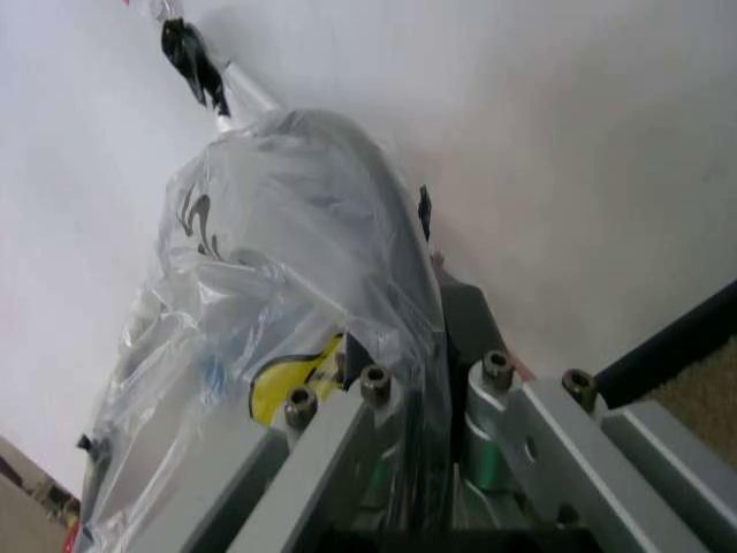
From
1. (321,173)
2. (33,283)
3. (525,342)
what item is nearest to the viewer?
(321,173)

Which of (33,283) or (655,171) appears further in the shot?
(33,283)

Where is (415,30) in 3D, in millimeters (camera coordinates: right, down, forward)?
(49, -186, 371)

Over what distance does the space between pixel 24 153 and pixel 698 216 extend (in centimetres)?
81.4

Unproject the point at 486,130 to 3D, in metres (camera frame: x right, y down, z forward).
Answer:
(0.126, -0.118, 0.393)

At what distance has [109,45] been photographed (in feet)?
1.396

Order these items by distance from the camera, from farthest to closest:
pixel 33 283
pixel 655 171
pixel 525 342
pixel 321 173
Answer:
pixel 33 283, pixel 525 342, pixel 655 171, pixel 321 173

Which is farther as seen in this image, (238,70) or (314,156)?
(238,70)

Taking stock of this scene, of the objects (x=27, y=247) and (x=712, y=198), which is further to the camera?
(x=27, y=247)

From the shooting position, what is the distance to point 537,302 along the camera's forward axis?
1.492ft

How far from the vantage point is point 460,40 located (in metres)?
0.367

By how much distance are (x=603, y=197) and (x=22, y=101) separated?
0.699 metres

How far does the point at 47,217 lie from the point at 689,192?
80.0 cm

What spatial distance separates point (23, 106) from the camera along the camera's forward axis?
47.2 cm

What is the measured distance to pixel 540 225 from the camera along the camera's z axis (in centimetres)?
42.0

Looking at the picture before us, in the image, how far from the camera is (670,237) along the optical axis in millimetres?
400

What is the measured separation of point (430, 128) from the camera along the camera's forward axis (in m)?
0.402

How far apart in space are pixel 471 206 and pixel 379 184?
0.326 meters

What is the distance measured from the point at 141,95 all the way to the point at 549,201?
479 mm

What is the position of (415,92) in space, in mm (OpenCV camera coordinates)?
(51, -147, 392)

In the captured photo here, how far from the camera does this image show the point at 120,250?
532mm

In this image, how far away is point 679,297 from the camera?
423 millimetres

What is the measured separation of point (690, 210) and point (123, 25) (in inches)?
24.77
